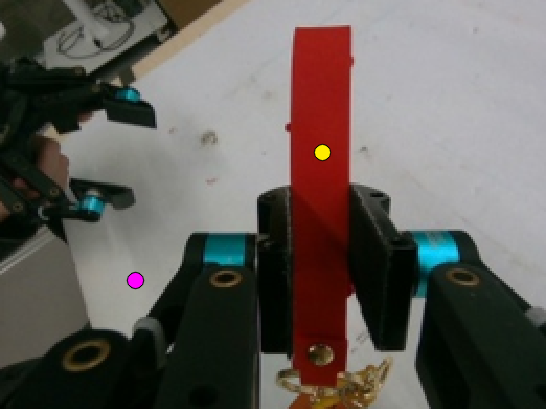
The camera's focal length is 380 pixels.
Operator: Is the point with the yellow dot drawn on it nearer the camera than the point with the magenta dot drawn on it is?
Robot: Yes
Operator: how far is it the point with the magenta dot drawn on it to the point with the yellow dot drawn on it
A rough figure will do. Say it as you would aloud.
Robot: Two hundred fifty-nine millimetres
